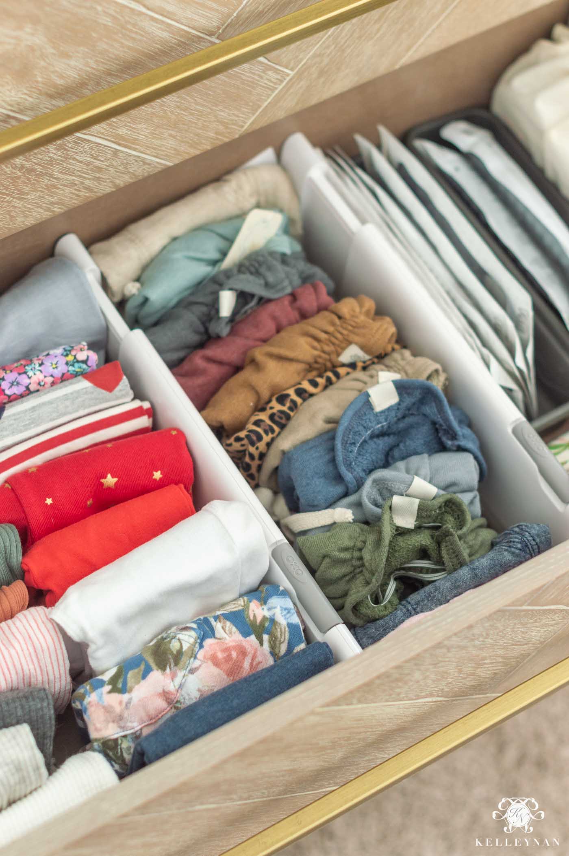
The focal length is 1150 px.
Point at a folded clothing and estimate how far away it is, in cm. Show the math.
Position in the image: (185, 669)
Edges: (85, 729), (293, 604)
Apparent size = √((293 - 85)² + (729 - 604)²) = 243 px
Real size ≈ 15.7 cm
Depth = focal length · real size / apparent size = 1150 · 15.7 / 243 = 74.3 cm
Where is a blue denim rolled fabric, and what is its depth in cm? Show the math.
Position in the image: (231, 704)
Edges: (130, 762), (330, 649)
Apparent size = √((330 - 130)² + (762 - 649)²) = 230 px
Real size ≈ 14.4 cm
Depth = focal length · real size / apparent size = 1150 · 14.4 / 230 = 72.0 cm
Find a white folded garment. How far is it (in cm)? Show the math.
Position in the image: (164, 584)
Edges: (72, 639), (260, 527)
Apparent size = √((260 - 72)² + (639 - 527)²) = 219 px
Real size ≈ 14.5 cm
Depth = focal length · real size / apparent size = 1150 · 14.5 / 219 = 76.1 cm
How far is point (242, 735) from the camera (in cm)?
63.9
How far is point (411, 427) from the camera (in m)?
0.88
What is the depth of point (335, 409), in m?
0.87
